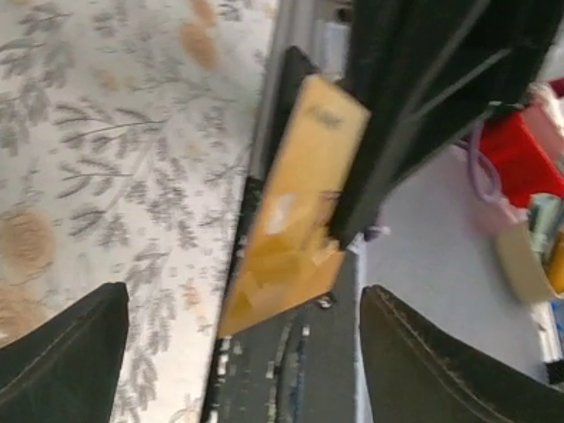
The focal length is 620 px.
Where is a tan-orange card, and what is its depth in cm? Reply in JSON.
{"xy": [293, 255], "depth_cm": 14.5}
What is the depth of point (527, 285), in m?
0.751
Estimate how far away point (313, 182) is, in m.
0.139
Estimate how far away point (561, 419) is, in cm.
6.9
